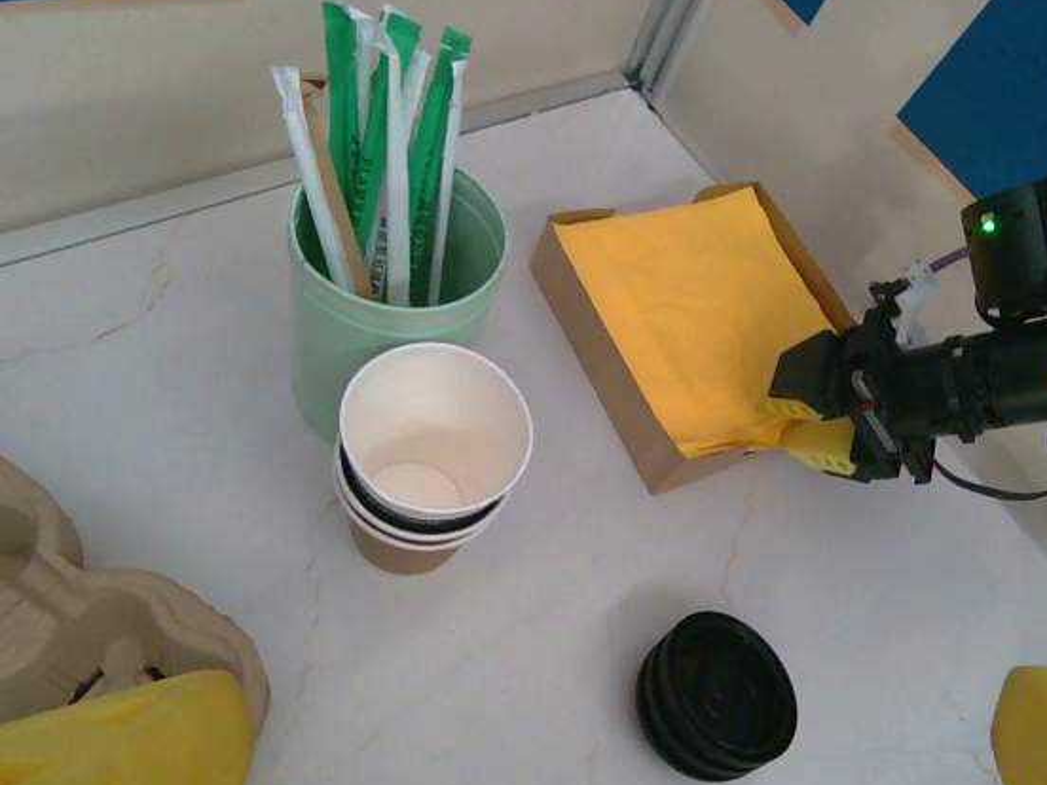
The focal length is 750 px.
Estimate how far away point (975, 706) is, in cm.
52.9
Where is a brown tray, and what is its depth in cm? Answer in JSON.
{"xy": [604, 357], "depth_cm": 51.6}
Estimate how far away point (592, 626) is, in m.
0.461
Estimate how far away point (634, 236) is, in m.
0.567
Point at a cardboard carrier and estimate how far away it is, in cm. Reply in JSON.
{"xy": [67, 613], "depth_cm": 31.3}
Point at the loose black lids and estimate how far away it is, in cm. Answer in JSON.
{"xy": [716, 694], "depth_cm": 43.3}
